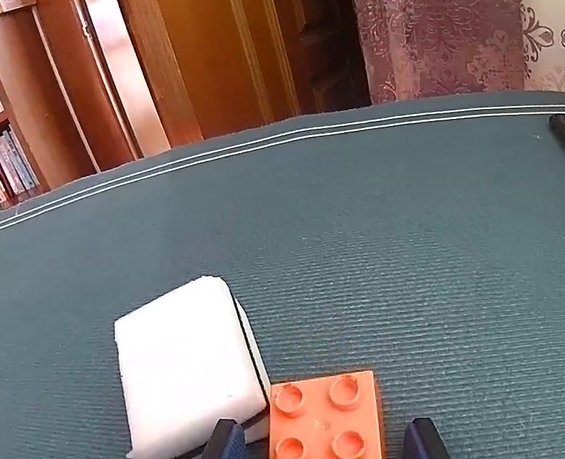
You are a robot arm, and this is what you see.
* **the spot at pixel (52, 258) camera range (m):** 0.297
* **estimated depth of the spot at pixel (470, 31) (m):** 0.442
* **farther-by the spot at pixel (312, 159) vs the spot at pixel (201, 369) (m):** 0.173
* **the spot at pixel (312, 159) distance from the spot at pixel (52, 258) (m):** 0.207
